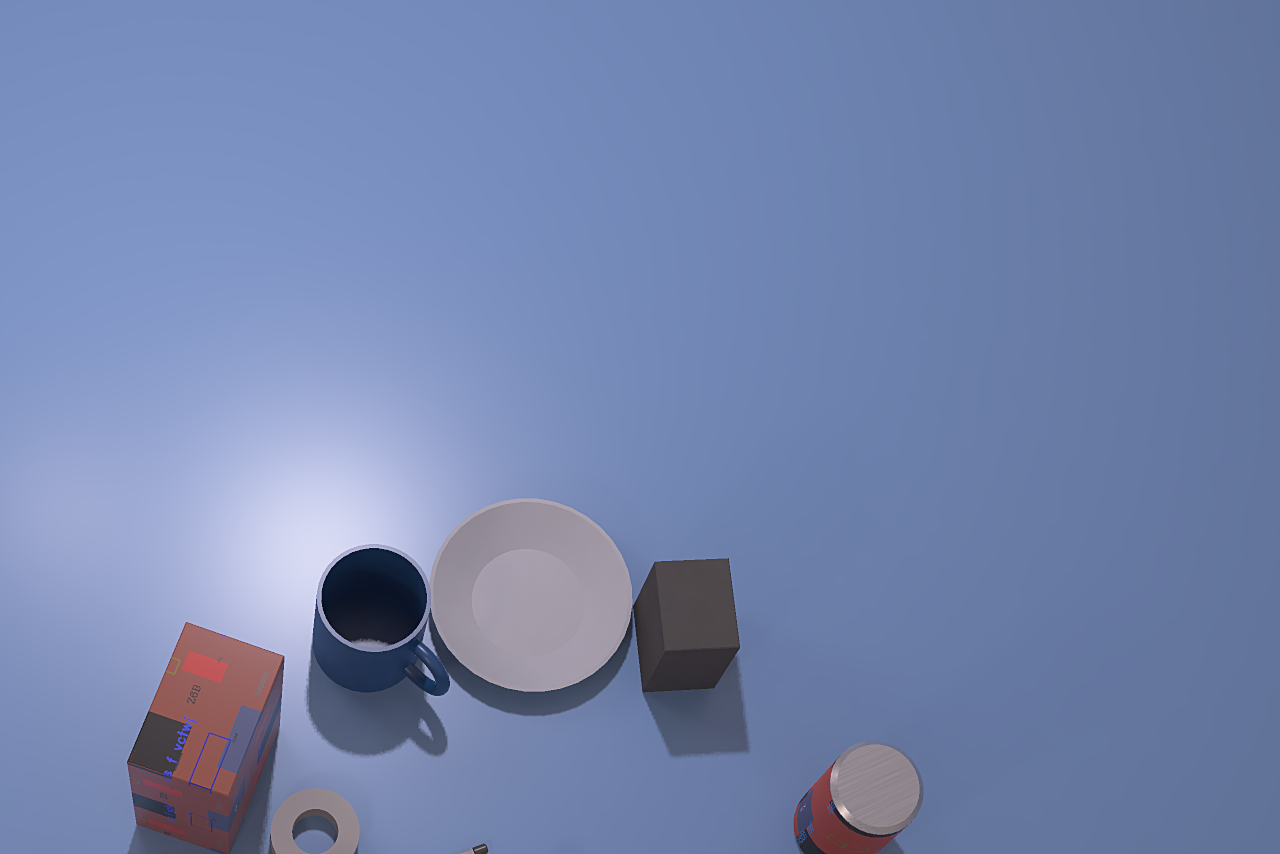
Seen from the camera, the box at [206, 738] lies at a depth of 1.46 metres.
The scene depth at the mug at [375, 616] is 1.68 metres.
The range from the camera to the plate at [530, 595] is 1.71 metres.
The depth of the can at [859, 801] is 1.56 metres.
Between the spot at pixel [513, 616] and the spot at pixel [162, 688], the one more in the foreground is the spot at pixel [162, 688].
